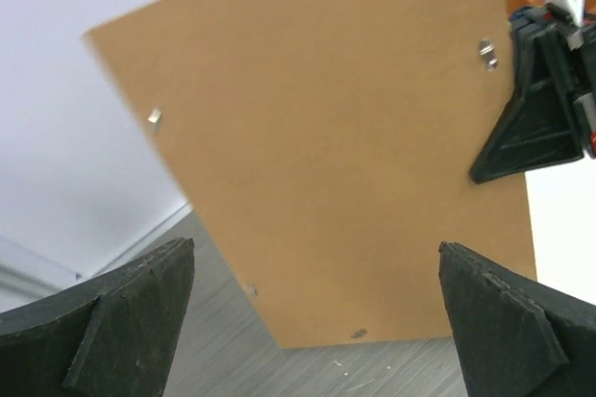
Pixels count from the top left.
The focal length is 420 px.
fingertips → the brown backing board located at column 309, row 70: 7.6in
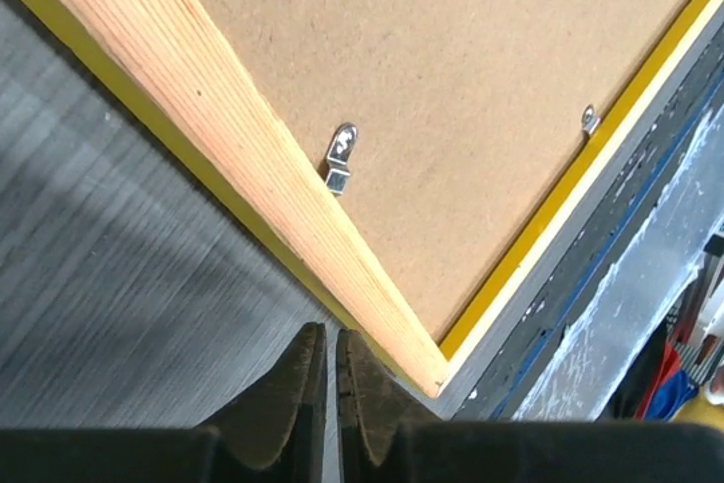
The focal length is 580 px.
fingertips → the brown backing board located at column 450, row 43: 3.3in
